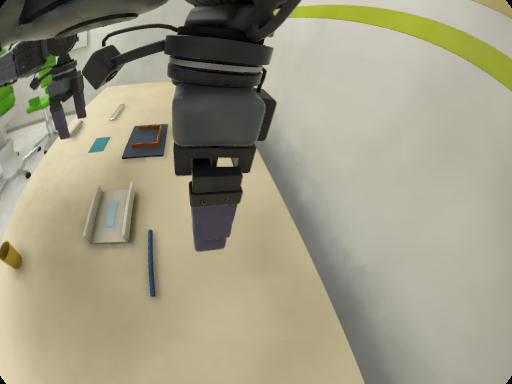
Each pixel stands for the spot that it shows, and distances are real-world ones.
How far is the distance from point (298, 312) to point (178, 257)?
0.847 ft

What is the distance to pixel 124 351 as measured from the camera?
0.591ft

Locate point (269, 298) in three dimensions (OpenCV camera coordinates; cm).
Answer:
(2.6, 20.3, 32.2)

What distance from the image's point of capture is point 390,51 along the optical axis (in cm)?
26.6

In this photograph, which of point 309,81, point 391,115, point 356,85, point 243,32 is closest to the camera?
point 243,32

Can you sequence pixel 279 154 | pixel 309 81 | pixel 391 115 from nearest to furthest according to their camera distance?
pixel 391 115
pixel 309 81
pixel 279 154

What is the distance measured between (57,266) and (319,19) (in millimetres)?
1008

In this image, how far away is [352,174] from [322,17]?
54.2 cm

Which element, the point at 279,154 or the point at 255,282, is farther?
the point at 279,154

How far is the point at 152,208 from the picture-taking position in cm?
39.7

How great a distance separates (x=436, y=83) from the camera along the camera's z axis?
0.642 ft

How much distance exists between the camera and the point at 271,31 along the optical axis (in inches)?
2.80

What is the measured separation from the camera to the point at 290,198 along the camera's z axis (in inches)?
29.31

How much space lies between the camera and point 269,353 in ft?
0.804

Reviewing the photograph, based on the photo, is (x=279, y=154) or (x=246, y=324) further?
(x=279, y=154)

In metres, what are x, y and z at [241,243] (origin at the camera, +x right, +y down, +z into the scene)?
(-0.031, 0.110, 0.395)

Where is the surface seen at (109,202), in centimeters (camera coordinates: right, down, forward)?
(-35.3, 2.5, 36.2)

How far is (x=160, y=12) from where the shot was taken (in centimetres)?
162.6

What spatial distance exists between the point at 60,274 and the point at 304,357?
0.510m

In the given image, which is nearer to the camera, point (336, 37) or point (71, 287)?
point (71, 287)

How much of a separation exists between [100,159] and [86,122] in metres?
0.365

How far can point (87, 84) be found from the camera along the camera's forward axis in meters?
1.913

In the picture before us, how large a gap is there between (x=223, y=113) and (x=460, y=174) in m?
0.381
